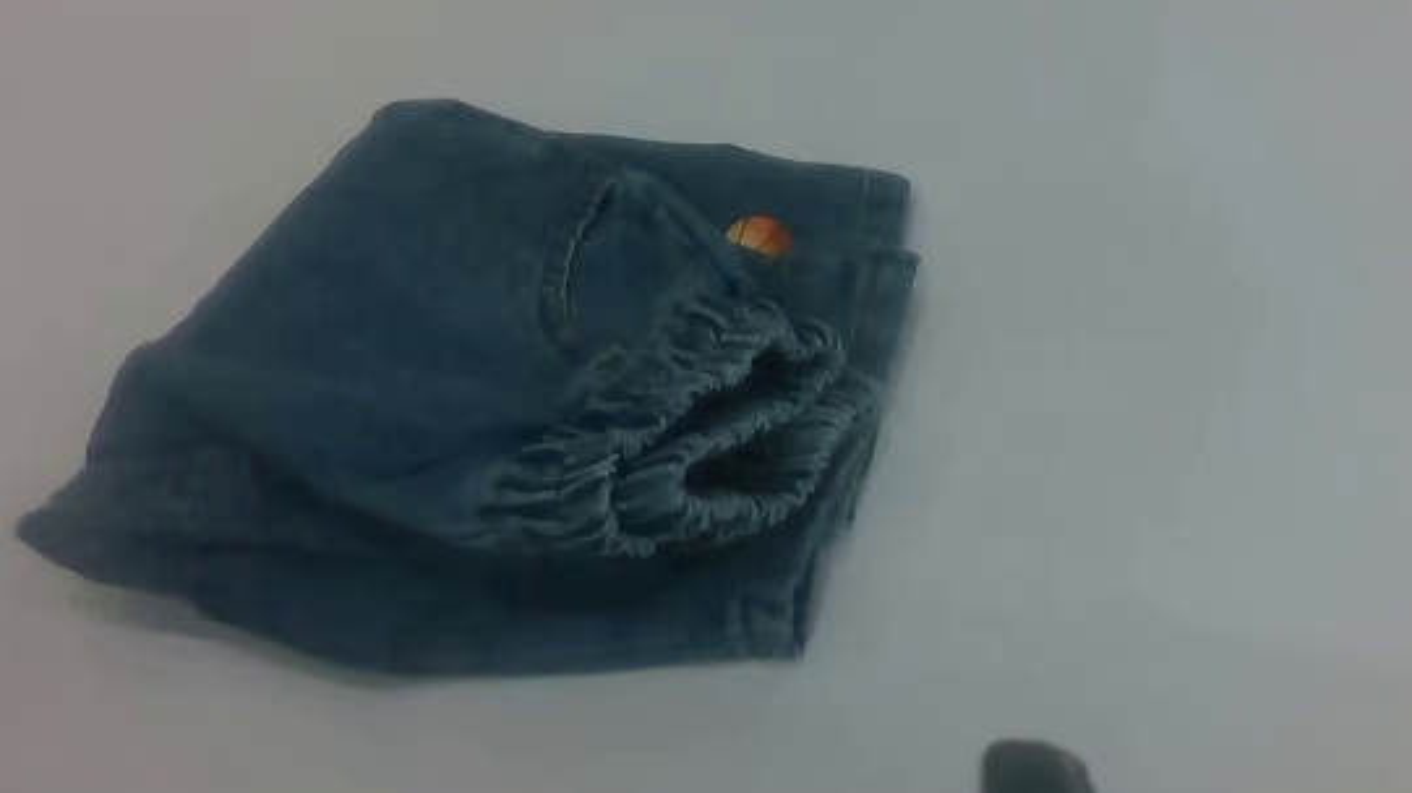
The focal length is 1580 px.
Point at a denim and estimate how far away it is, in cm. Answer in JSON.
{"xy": [497, 418], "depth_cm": 51.5}
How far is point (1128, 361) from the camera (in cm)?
58.4
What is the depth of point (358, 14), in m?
0.766
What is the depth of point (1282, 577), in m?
0.518
